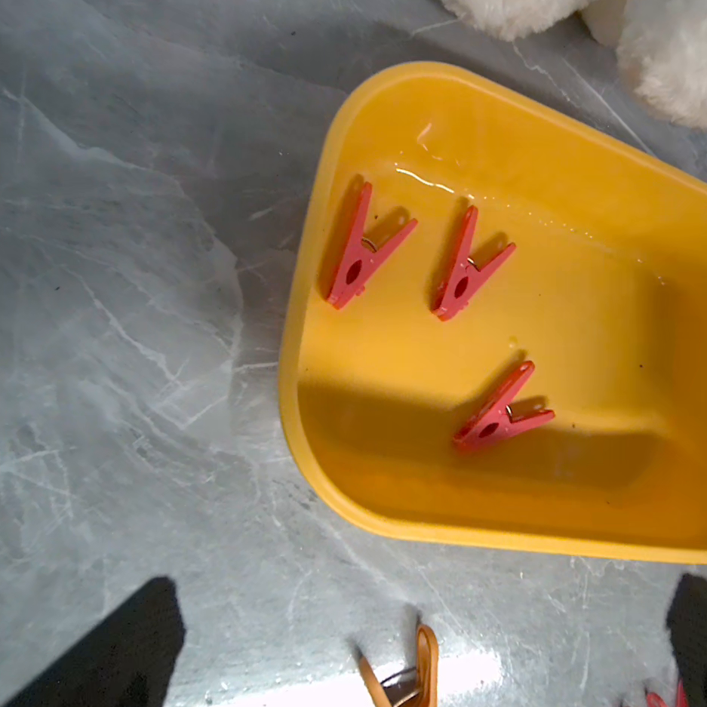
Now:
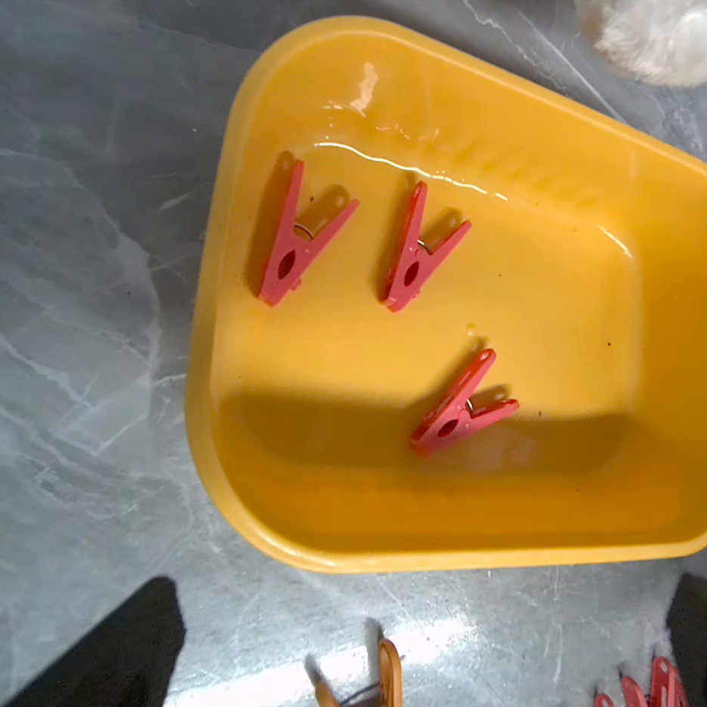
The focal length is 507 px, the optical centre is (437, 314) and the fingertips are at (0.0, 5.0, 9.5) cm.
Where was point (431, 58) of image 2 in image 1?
[490, 98]
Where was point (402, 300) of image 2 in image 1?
[452, 311]
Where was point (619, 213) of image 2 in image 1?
[653, 243]
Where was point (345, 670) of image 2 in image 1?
[385, 651]
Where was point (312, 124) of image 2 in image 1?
[382, 152]
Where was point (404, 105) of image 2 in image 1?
[461, 138]
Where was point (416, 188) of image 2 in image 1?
[468, 211]
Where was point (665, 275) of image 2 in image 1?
[696, 304]
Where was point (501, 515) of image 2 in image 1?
[536, 514]
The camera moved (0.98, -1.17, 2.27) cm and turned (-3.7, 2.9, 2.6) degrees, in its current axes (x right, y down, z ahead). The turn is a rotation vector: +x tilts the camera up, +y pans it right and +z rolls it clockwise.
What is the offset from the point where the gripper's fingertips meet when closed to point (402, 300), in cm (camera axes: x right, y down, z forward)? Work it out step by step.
Same point in image 1: (452, 311)
Lens distortion: small
Without the rotation = (452, 311) rotated by (3.7, -2.9, -2.6) degrees = (425, 278)
Disparity in x = 425 - 402 = 23 px
Pixels from centre = 425 - 437 = -12 px
Depth = (focal length * move right - pixels from centre * move ahead) / disparity = (507 * 0.98 - (-12) * 2.27) / 23 = (496.86 - (-27.24)) / 23 = 524.1 / 23 = 22.8 cm
Right of the camera = (x - centre x) * depth / focal length = (402 - 437) * 22.8 / 507 = -1.6 cm
Down from the camera = (y - centre y) * depth / focal length = (300 - 314) * 22.8 / 507 = -0.6 cm
From the fingertips = (right, down, depth) - fingertips = (-1.6, -0.6, 22.8) - (0.0, 5.0, 9.5) = (-1.6, -5.6, 13.3) cm
Would closing now pinch that exact spot? no
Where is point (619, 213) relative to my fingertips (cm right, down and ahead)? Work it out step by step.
Same point in image 1: (653, 243)
Lens distortion: small, but non-square pixels can throw off triangulation
Estimated depth ~ 27.6 cm
Right of the camera ~ 9.9 cm
Down from the camera ~ -5.2 cm
From the fingertips = (right, down, depth) - fingertips = (9.9, -5.2, 27.6) - (0.0, 5.0, 9.5) = (9.9, -10.2, 18.1) cm
Would closing now pinch that exact spot? no
